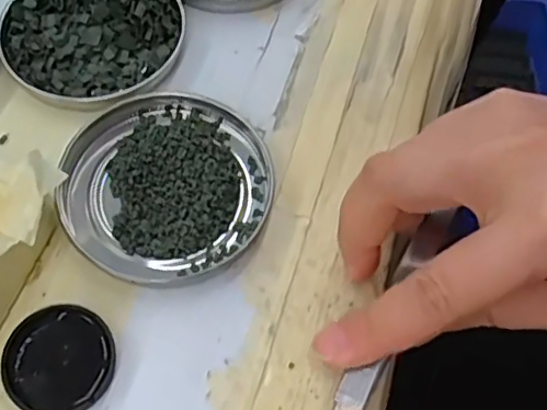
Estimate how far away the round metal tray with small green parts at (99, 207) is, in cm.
24.4
